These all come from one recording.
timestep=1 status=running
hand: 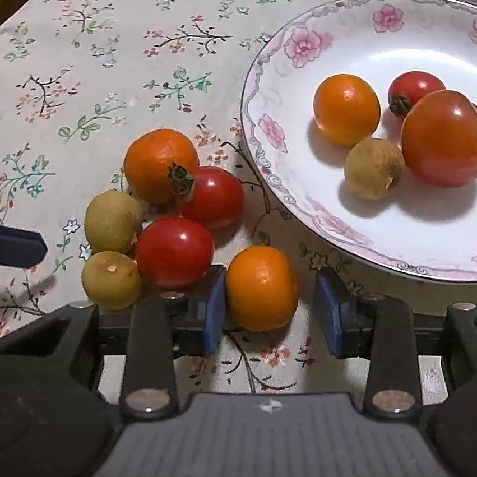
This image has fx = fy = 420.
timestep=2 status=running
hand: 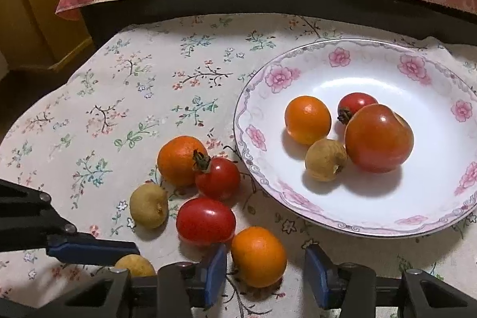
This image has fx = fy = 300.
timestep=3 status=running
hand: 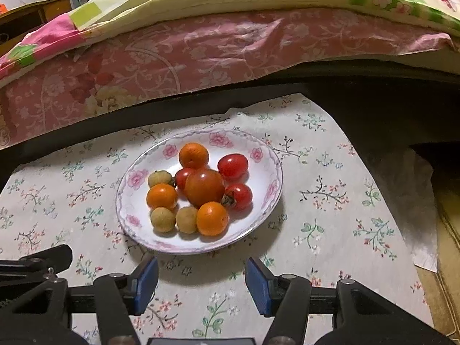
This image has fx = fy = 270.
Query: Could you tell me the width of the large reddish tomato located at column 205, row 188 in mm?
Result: 42
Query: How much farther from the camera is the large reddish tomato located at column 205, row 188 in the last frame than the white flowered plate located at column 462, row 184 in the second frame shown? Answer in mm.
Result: 109
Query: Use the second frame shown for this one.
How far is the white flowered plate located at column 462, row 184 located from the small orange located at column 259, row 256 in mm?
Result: 131
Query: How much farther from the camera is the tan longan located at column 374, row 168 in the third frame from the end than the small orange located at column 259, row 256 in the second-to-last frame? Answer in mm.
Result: 24
